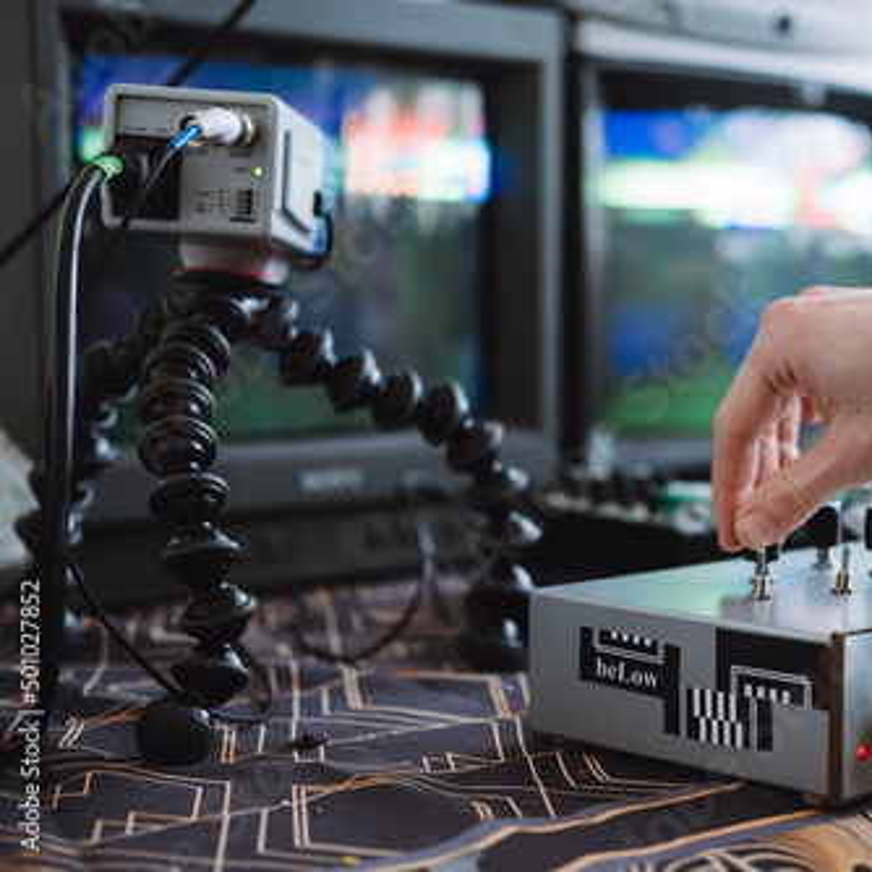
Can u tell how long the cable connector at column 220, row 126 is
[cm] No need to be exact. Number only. 3
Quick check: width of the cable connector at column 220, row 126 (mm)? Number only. 15
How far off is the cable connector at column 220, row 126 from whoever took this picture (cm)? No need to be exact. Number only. 86
